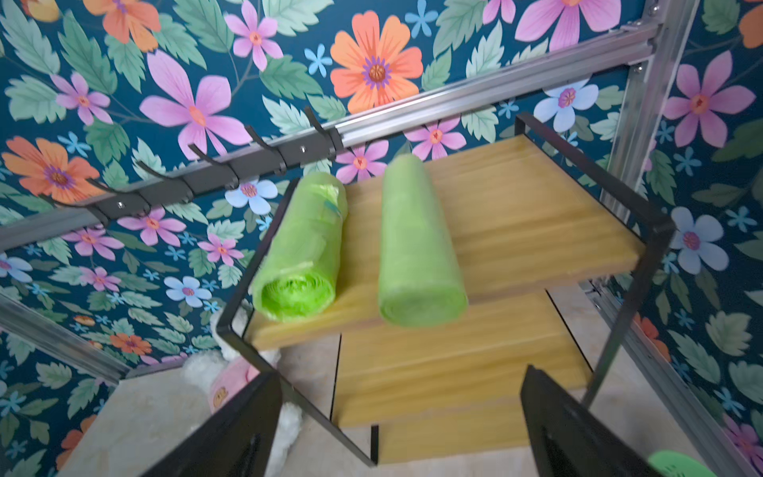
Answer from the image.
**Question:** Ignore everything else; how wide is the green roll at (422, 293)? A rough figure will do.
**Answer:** 5 cm.

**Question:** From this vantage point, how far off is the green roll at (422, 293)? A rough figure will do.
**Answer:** 14 cm.

